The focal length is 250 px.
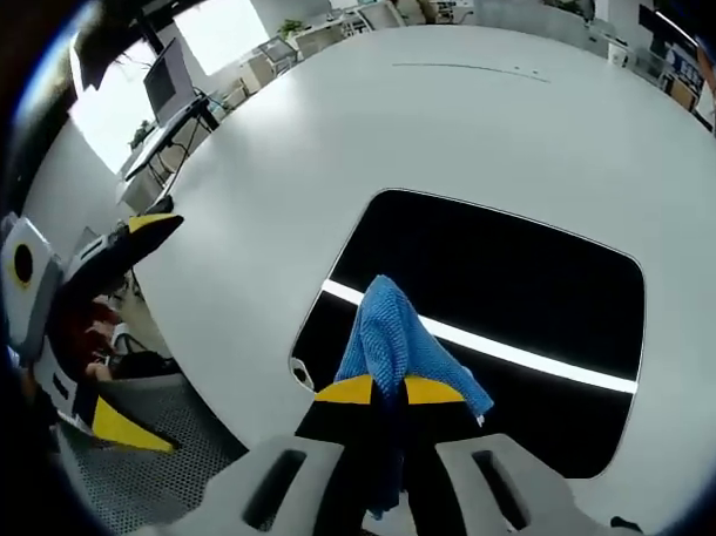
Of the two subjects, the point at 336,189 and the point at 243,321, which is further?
the point at 336,189

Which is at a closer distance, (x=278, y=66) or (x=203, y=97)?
(x=203, y=97)

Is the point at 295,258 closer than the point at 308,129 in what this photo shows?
Yes

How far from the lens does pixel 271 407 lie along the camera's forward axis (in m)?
0.143

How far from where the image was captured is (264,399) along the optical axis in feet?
0.485

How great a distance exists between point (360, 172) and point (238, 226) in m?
0.140

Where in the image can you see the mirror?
(514, 298)

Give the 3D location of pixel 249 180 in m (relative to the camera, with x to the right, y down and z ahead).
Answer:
(-0.142, -0.113, 0.282)

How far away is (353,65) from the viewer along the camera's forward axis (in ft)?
1.389

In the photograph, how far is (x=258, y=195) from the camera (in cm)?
25.6

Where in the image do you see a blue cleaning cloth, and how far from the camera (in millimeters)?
[391, 339], 104 millimeters

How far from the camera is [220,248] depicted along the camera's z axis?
23.8cm

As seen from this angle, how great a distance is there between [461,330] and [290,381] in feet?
0.373

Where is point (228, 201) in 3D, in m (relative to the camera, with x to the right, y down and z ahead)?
(-0.168, -0.085, 0.278)

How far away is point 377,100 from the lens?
0.286m

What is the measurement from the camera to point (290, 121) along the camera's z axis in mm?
336

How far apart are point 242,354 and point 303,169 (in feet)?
0.638

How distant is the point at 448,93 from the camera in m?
0.252

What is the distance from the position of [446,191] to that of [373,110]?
0.180 m
